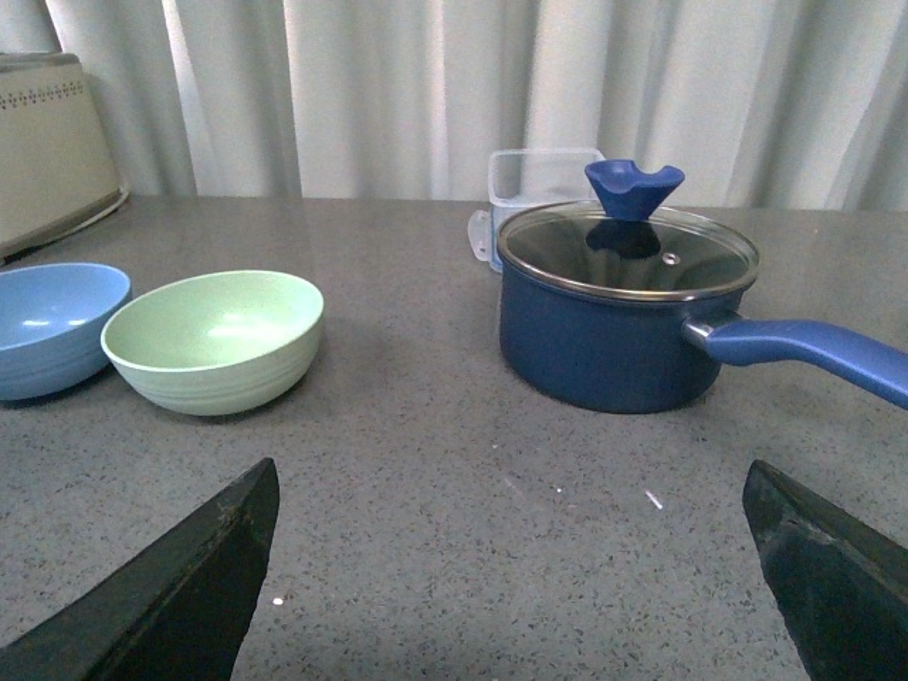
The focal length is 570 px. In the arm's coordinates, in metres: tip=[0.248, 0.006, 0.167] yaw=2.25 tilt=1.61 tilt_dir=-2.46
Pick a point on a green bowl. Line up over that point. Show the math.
Green bowl: pixel (219, 344)
Going straight down, the gripper lands: below the image
Error right in the image ≈ -0.189 m
Error up in the image ≈ 0.296 m
Image right, in the arm's axes = (cos(yaw), sin(yaw)) = (cos(2.25), sin(2.25)) = (-0.628, 0.778)
Image up, in the arm's axes = (-sin(yaw), cos(yaw)) = (-0.778, -0.628)
Move = error right × image right + error up × image up = -0.189 × (-0.628, 0.778) + 0.296 × (-0.778, -0.628) = (-0.112, -0.333) m
Target = tip + move = (0.248, 0.006) + (-0.112, -0.333) = (0.136, -0.327) m
Distance to move = √((-0.112)² + (-0.333)²) = 0.351 m
Lined up to begin with (within 0.02 m)? 0.351 ≥ 0.02, so no
